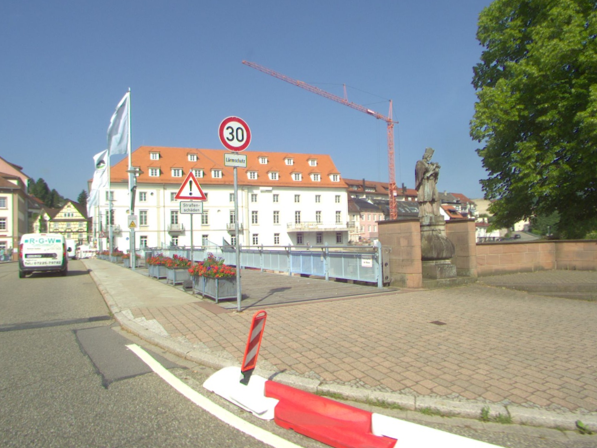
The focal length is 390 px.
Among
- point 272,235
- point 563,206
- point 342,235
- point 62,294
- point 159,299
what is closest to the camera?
point 159,299

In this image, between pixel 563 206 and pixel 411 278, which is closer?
pixel 411 278

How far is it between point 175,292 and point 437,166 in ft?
24.3

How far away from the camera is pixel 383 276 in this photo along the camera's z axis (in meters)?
9.95

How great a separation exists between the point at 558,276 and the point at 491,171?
851 centimetres

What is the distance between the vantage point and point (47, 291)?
35.5ft

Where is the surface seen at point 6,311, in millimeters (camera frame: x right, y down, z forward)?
(-5893, 1706, 7573)

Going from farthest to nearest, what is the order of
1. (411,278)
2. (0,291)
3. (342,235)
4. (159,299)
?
(342,235) → (0,291) → (411,278) → (159,299)

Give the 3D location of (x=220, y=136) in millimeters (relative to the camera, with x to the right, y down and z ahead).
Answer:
(-1325, -1425, 6467)

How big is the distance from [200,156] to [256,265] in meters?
53.3

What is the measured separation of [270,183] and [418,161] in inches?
2137

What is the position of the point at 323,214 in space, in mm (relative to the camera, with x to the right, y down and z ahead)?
(4177, -1556, 66921)

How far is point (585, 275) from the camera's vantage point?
37.4 ft

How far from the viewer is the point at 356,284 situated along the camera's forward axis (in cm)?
1034

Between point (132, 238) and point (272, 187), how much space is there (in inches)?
913

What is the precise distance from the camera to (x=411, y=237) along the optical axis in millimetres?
9261

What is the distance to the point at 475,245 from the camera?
10394 millimetres

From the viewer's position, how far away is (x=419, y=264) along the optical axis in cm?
929

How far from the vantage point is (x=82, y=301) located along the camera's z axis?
29.1ft

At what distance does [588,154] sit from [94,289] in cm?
1516

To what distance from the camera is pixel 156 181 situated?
56866 mm

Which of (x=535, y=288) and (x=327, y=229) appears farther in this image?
(x=327, y=229)

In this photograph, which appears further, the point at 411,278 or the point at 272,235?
the point at 272,235
